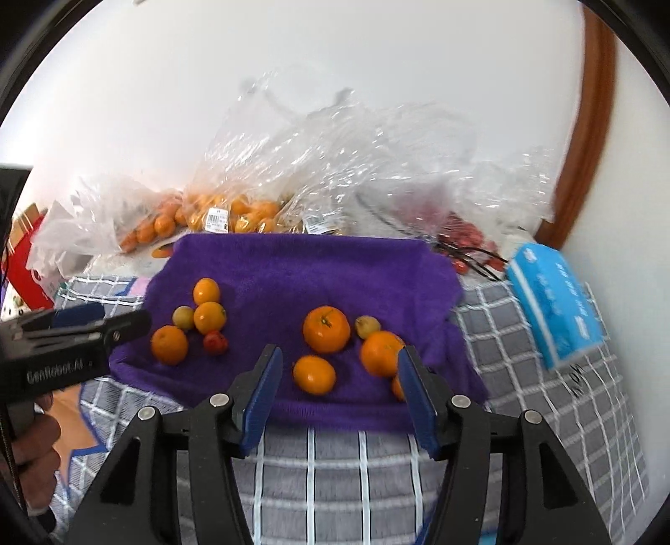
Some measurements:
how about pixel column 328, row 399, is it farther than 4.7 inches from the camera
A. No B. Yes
B
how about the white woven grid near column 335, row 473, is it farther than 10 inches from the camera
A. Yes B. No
B
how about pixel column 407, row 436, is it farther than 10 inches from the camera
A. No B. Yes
A
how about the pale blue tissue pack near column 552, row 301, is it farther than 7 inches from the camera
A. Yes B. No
A
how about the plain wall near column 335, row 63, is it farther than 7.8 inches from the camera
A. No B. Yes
B
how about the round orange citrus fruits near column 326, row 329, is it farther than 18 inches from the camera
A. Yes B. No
B
